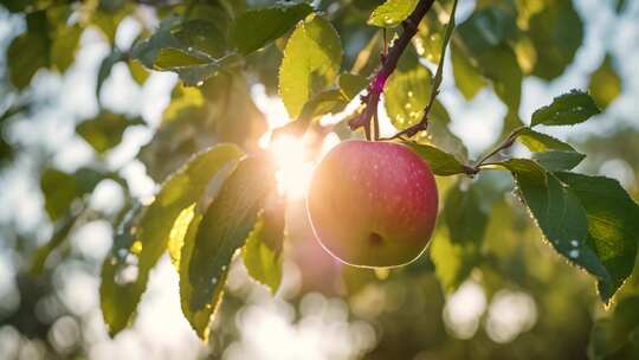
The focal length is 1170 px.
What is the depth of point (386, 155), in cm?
58.0
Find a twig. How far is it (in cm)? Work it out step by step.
Location: (498, 148)
Edges: (472, 168), (524, 127)
Span in the image = sqrt((524 - 472)^2 + (168 - 127)^2) = 66 px
Actual span ≈ 3.3 cm
Depth = focal length * actual span / span in the image = 1170 * 3.3 / 66 = 58.5 cm
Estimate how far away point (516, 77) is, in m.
0.78
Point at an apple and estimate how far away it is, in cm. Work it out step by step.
Location: (373, 204)
Edges: (320, 161), (425, 245)
Span in the image = sqrt((425 - 320)^2 + (245 - 161)^2) = 134 px
Actual span ≈ 6.7 cm
Depth = focal length * actual span / span in the image = 1170 * 6.7 / 134 = 58.5 cm
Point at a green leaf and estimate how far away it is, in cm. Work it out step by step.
Location: (155, 232)
Edges: (103, 313), (219, 145)
Span in the image = sqrt((219 - 103)^2 + (313 - 145)^2) = 204 px
Actual span ≈ 11.6 cm
Depth = focal length * actual span / span in the image = 1170 * 11.6 / 204 = 66.5 cm
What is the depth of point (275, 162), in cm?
61.0
